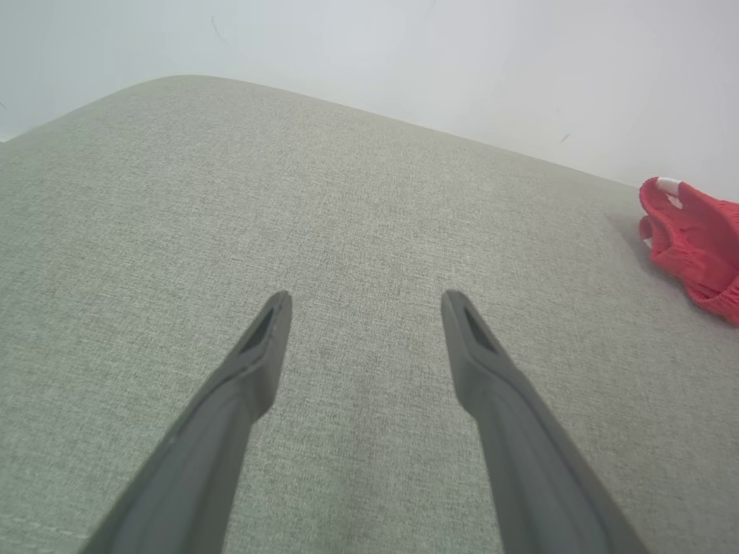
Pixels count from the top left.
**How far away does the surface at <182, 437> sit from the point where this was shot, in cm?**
6.5

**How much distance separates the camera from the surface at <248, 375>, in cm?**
8.0

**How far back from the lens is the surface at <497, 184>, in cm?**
34.6

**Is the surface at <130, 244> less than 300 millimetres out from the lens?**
yes

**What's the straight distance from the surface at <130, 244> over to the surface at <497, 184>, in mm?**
296

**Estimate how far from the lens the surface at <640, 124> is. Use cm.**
60.3

